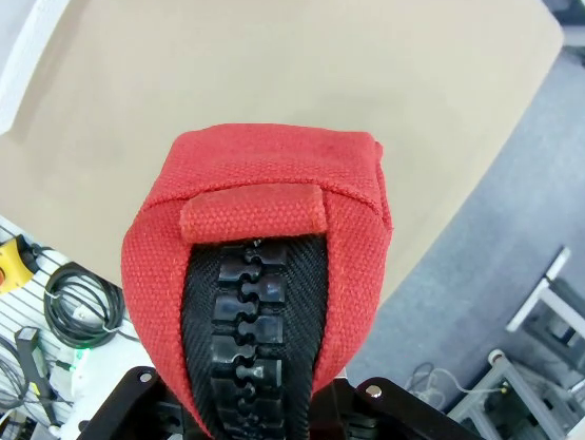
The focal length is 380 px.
**The red pouch at (257, 256) and the spot at pixel (396, 120): how much farther off is the second one? Tell me briefly.**
32.3 cm.

**Could you work out the distance between the spot at pixel (237, 271) and the spot at pixel (299, 5)? Answer in a sentence.**
They're about 35.0 cm apart.

**Range to the spot at pixel (495, 165)? Tell me briefly.**
Approximately 141.3 cm.

**How far away from the viewer does the spot at pixel (86, 48) sit? Tell me briefly.**
Around 32.8 cm.

